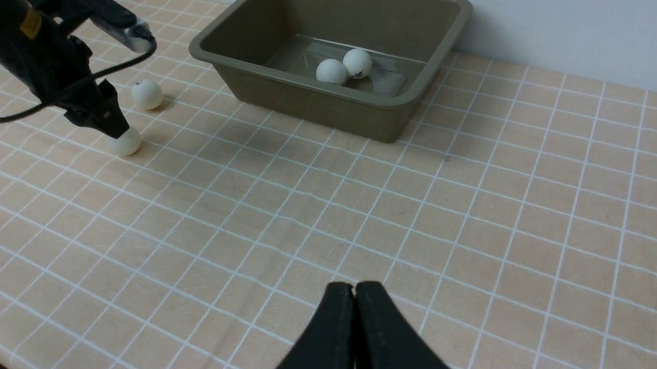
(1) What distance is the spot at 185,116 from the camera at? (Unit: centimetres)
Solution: about 65.5 cm
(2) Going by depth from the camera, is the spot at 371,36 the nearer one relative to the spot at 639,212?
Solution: no
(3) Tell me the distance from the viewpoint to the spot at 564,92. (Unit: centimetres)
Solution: about 60.5 cm
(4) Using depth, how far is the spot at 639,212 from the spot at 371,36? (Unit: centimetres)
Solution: about 41.1 cm
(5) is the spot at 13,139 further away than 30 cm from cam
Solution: yes
